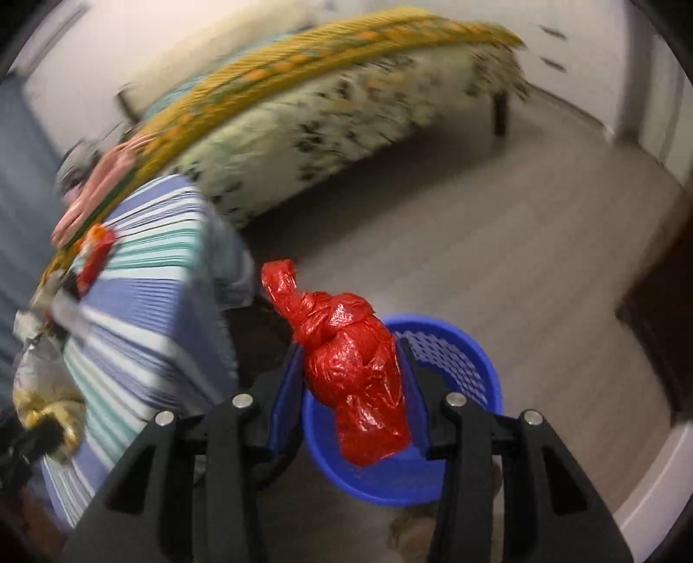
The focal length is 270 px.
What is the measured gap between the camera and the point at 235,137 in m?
0.491

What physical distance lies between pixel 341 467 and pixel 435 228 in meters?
0.637

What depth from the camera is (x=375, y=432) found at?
0.104 metres

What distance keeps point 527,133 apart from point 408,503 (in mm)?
1323

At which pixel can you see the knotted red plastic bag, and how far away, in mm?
(351, 364), 113 mm

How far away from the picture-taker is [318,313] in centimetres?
13.0

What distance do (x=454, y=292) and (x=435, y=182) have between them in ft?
1.328

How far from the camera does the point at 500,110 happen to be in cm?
74.5

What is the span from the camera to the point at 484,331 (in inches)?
21.52

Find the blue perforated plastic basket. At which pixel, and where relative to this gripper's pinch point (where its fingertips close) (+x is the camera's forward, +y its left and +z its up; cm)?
(451,355), offset (24.8, -16.1, -7.0)

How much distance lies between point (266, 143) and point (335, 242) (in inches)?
14.00

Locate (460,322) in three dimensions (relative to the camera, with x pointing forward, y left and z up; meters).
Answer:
(0.574, -0.267, -0.084)

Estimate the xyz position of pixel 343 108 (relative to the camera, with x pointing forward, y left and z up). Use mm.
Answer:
(533, 4, 422)

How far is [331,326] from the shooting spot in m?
0.126

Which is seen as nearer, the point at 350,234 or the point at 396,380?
the point at 396,380

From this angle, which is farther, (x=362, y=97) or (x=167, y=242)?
(x=362, y=97)

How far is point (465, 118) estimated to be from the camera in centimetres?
94.5

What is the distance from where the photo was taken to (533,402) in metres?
0.433

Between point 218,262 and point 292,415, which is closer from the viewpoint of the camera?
point 292,415
